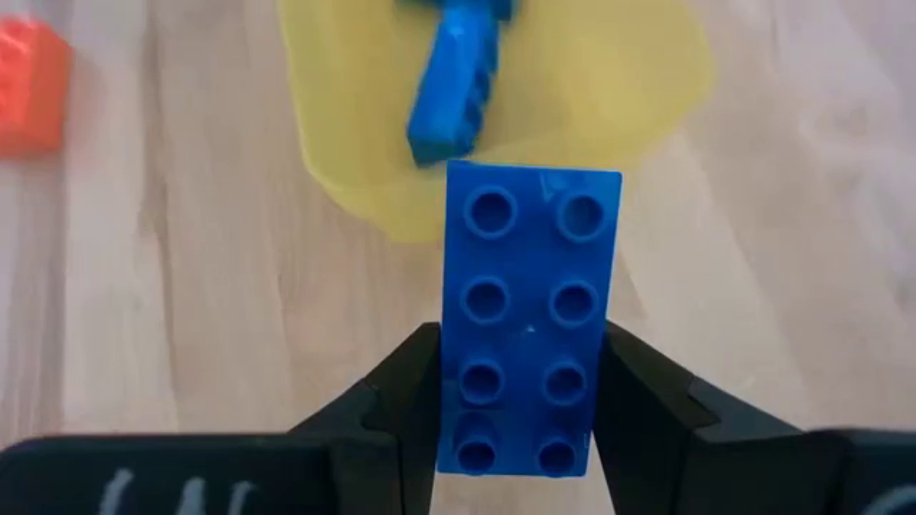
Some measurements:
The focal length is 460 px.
If the photo were flipped upside down, which of the blue block at (530,215) or the orange brick at (36,55) would end up nearer the top edge? the blue block
Someone sharing the camera's viewpoint is told to glance toward the yellow bin at (606,65). With 12 o'clock straight ahead, should they glance nearer 3 o'clock or 9 o'clock? 3 o'clock
To set a block down between the blue block at (530,215) and the orange brick at (36,55) in the image, which side of the blue block at (530,215) should it go on, right or left? left
If a cloth were dragged sideways across the view toward the left, which would be the final one it met, the orange brick at (36,55) or the blue block at (530,215)? the orange brick
If the blue block at (530,215) gets picked up only if it is not farther from the camera than the orange brick at (36,55), does the blue block at (530,215) get picked up? yes
